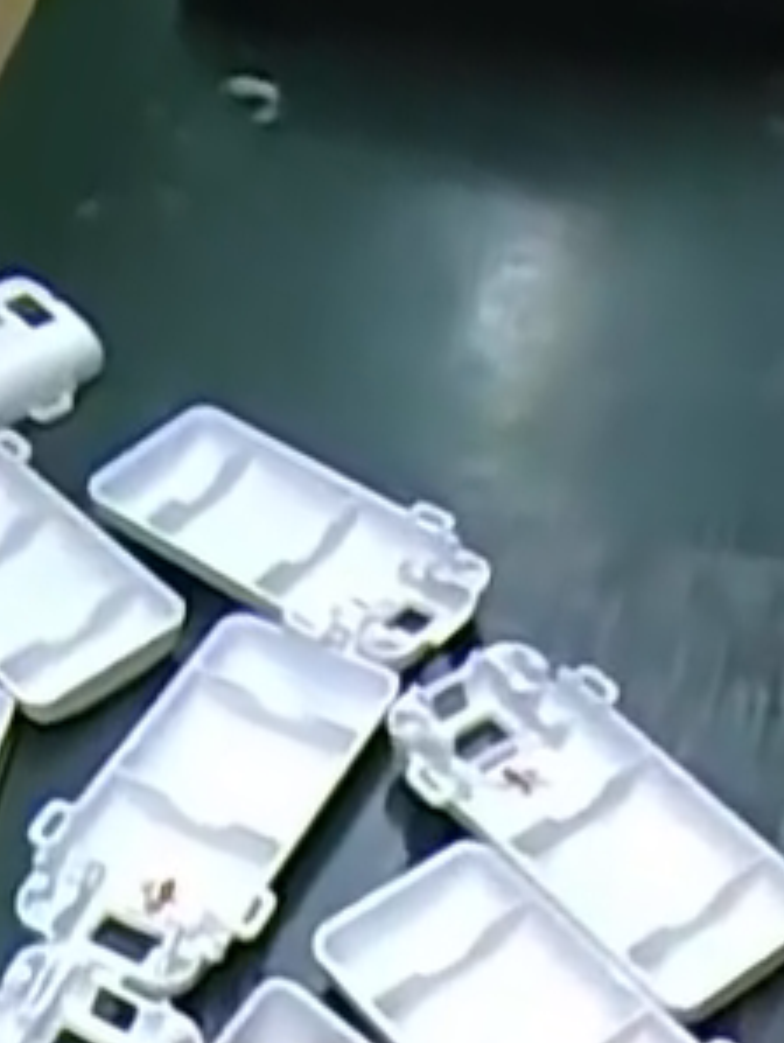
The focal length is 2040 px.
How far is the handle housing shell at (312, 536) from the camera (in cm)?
48.1
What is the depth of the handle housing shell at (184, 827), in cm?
42.6
